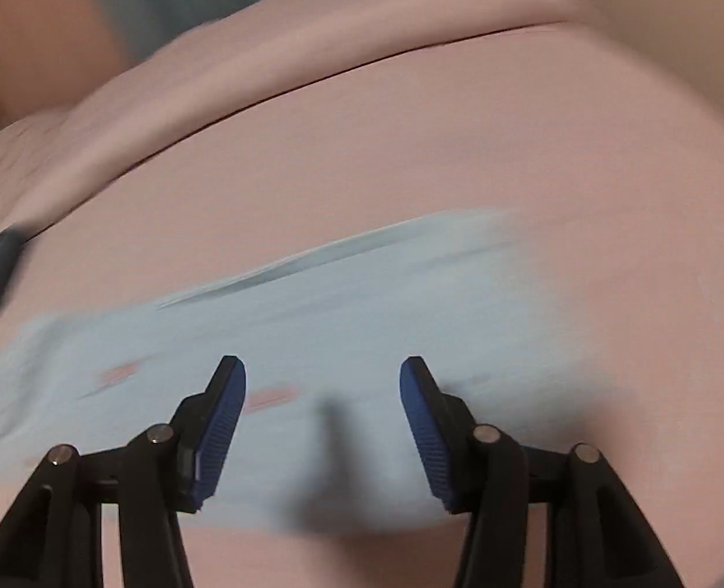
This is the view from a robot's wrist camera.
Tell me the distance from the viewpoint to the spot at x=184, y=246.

Approximately 34.1 cm.

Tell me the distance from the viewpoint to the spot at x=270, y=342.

Approximately 23.8 cm.

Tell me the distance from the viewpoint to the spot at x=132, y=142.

Approximately 49.2 cm.

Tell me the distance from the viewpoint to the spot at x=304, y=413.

Approximately 20.3 cm.

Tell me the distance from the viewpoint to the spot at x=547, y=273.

Approximately 20.8 cm.

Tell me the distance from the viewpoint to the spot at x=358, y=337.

Approximately 22.2 cm.

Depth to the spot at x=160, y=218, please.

Looks like 39.7 cm.

